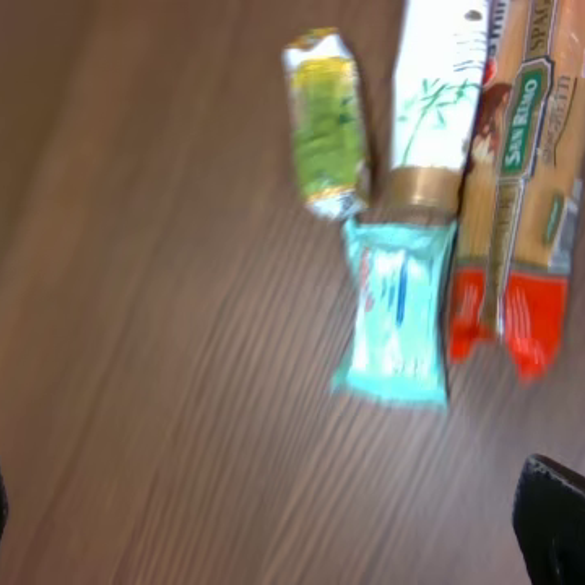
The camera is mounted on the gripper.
> gripper has to go right for the packet near x=533, y=129?
yes
> If we only count the gripper's forward direction, how far is the packet near x=533, y=129 from the fingertips? No need to be exact. Answer in a sentence.
The packet near x=533, y=129 lies ahead of the gripper tips, along the gripper axis, by 26 cm.
> For the hand to aim right at the packet near x=533, y=129, up or down according to its camera? Answer in a sentence.
To point straight at the packet near x=533, y=129, the robot's hand shifts in its camera picture up.
